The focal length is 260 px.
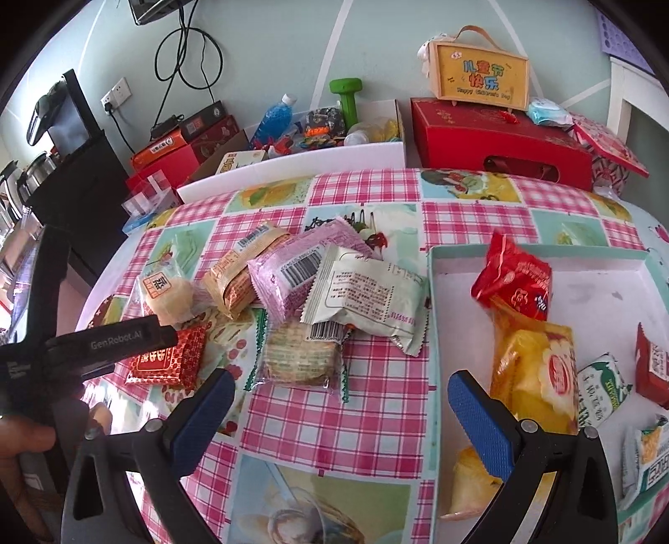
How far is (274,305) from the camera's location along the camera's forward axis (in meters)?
0.18

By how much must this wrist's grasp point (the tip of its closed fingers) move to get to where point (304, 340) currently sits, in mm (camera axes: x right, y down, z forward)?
(-25, -6, 45)

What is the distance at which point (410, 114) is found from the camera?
1.575ft

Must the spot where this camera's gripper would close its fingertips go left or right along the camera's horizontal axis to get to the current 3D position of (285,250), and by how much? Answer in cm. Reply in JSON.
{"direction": "left", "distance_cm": 4.1}

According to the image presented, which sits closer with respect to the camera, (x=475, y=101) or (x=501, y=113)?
(x=501, y=113)

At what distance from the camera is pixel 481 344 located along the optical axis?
6.28 inches

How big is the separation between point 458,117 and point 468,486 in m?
0.48

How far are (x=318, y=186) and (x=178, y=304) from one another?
20.7 centimetres

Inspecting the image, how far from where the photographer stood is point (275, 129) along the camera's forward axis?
0.49 meters

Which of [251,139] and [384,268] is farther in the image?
[251,139]

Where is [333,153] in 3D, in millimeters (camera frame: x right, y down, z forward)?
(-7, -193, 313)

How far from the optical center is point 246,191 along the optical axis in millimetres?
325

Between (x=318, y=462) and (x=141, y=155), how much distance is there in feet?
2.46

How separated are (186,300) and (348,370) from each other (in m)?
0.16

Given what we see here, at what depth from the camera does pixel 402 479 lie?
124 millimetres

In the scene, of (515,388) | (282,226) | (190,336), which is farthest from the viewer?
(282,226)

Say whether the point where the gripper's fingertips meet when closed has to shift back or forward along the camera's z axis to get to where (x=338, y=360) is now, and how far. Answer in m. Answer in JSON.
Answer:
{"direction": "forward", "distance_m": 0.035}

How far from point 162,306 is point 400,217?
9.69 inches

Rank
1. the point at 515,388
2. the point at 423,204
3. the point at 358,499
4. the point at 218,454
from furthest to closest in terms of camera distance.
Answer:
the point at 423,204 > the point at 218,454 > the point at 358,499 > the point at 515,388

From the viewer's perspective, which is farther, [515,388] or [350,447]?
[350,447]

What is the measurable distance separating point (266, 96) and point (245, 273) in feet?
1.86

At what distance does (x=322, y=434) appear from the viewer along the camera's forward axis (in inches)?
5.98

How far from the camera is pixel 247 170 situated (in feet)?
1.14

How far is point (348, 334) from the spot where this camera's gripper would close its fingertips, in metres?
0.05

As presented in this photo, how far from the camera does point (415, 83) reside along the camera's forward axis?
0.42m

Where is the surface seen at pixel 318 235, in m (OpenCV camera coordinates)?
(-0.017, -0.048, 0.201)

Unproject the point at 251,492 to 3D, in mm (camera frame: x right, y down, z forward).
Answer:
(-60, 136, 132)
